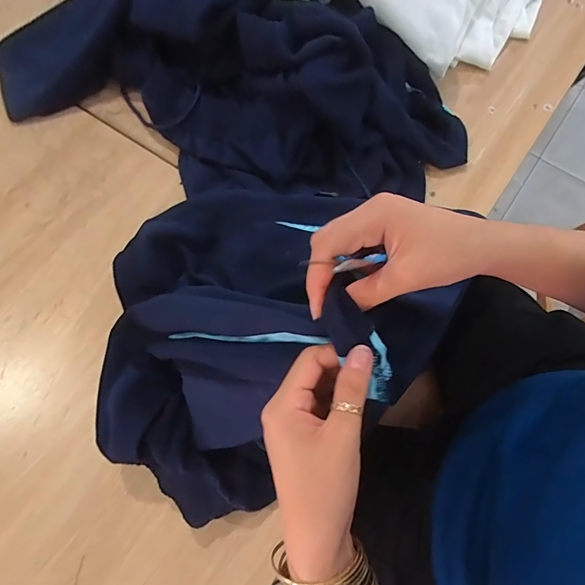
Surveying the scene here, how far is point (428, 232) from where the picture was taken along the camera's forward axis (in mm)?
220

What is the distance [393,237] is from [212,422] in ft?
0.755

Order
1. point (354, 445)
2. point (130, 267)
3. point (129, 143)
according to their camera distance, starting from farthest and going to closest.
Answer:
point (129, 143), point (130, 267), point (354, 445)

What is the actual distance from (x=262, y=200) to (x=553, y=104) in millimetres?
415

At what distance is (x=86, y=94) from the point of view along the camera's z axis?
56.4cm

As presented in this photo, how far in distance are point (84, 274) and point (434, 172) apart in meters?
0.442

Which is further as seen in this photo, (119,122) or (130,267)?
(119,122)

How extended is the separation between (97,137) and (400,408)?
55.8 cm

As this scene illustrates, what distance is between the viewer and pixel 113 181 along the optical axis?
1.704 ft

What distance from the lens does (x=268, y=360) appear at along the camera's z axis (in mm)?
297

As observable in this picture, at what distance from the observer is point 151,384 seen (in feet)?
1.236

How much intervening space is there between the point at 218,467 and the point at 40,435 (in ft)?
0.677

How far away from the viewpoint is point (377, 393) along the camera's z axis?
23.3cm

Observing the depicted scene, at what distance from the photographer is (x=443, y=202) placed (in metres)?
0.461

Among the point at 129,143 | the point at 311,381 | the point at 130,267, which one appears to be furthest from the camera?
the point at 129,143

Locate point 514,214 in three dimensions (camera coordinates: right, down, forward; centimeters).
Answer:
(78.6, -27.3, 127.2)

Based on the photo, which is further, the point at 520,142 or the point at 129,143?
the point at 129,143

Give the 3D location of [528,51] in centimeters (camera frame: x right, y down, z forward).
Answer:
(33.2, -33.6, 51.9)

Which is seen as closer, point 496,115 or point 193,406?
point 193,406

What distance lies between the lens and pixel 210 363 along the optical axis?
32.3cm

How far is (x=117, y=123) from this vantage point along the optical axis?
1.811 ft

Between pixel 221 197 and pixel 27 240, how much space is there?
253 mm

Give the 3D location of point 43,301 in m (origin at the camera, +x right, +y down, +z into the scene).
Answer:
(-0.280, 0.013, 0.473)
